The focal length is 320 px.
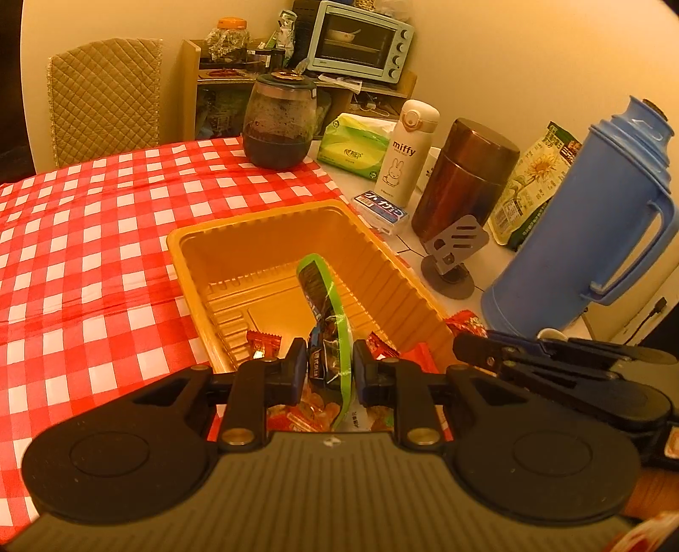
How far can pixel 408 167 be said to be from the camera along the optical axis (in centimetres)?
48.6

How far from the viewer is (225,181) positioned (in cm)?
48.0

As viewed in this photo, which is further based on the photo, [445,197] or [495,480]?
[445,197]

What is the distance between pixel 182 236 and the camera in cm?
28.3

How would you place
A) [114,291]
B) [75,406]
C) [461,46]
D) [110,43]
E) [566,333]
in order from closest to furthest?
[75,406] < [114,291] < [566,333] < [110,43] < [461,46]

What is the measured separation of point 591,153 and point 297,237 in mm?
355

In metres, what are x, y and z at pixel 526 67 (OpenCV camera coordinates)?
(0.624, -0.642, 0.718)

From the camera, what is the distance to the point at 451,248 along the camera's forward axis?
15.54 inches

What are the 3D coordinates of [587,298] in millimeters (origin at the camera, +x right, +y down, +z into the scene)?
(293, 35, 272)

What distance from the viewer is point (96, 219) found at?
0.35 metres

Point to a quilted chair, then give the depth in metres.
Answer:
[106,98], 0.756 metres

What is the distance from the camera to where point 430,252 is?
41.3 centimetres

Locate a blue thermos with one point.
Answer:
(594, 221)

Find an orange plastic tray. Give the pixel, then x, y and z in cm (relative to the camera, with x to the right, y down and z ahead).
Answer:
(263, 229), at (-7.3, -4.2, 33.9)

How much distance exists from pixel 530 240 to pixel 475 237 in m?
0.07

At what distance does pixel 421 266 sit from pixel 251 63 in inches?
36.93

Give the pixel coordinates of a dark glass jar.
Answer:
(280, 123)

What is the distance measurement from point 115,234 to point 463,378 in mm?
424

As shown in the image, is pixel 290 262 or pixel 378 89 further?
pixel 378 89

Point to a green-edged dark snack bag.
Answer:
[325, 306]

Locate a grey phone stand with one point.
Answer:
(454, 255)

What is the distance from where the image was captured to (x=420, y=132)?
1.457 ft

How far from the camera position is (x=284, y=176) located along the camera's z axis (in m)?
0.53
